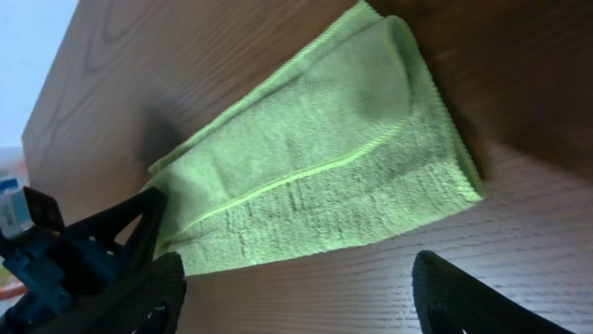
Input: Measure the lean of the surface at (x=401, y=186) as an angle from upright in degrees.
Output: 85 deg
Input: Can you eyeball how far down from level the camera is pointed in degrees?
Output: 51 deg
